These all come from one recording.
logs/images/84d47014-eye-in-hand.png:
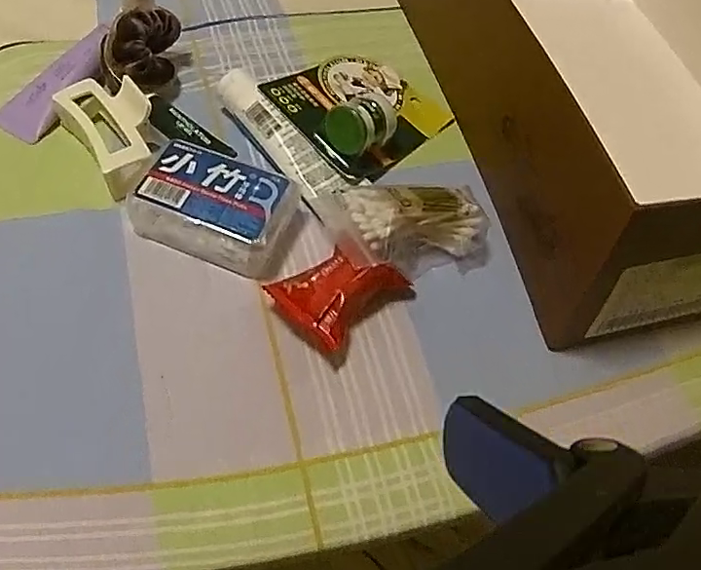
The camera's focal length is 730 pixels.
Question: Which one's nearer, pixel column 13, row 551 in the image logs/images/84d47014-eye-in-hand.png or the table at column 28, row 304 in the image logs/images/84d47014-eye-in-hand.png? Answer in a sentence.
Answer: Pixel column 13, row 551 in the image logs/images/84d47014-eye-in-hand.png is the nearer one.

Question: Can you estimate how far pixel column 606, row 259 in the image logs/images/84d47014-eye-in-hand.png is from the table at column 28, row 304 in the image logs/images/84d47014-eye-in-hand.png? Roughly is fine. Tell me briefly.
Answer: roughly 297 mm

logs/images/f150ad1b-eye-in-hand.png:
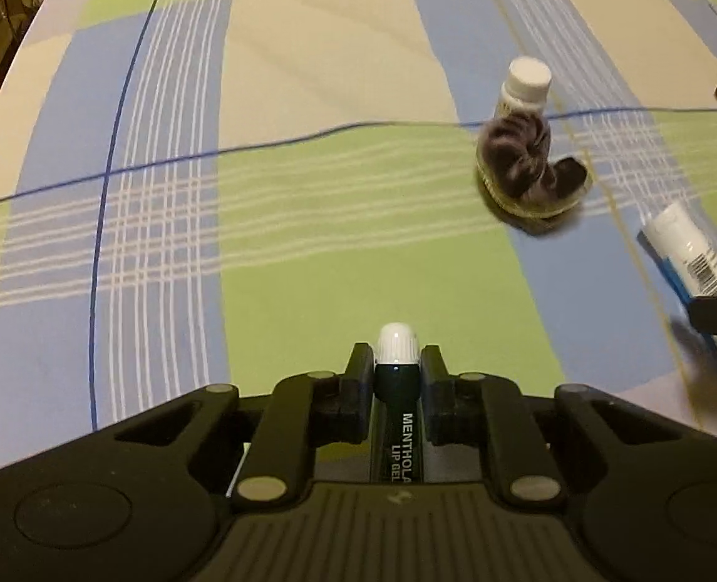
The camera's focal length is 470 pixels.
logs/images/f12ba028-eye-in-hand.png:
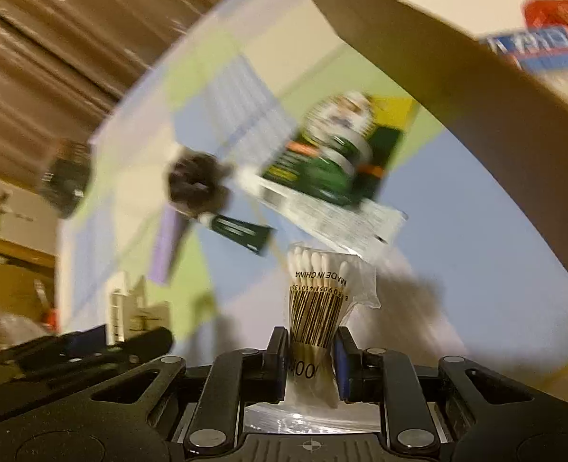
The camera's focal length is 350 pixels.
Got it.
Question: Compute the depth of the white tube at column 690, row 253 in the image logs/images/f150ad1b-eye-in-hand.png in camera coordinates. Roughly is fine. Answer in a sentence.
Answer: It's roughly 198 mm from the lens.

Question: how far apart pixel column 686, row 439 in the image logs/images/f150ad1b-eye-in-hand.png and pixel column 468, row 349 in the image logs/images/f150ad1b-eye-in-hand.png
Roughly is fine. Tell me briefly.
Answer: Roughly 145 mm in a straight line.

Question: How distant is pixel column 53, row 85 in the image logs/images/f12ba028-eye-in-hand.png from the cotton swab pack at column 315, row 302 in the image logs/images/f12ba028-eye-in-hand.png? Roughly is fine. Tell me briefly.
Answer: Just about 1723 mm.

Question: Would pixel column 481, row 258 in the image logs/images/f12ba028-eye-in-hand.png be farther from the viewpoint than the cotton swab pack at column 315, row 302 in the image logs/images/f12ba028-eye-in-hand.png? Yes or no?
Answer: yes

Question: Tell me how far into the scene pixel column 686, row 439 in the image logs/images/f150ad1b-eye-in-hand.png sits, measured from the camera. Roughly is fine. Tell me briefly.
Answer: Approximately 63 mm.

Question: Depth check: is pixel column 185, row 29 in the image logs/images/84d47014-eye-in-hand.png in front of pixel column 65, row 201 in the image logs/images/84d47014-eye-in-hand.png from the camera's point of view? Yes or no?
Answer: no

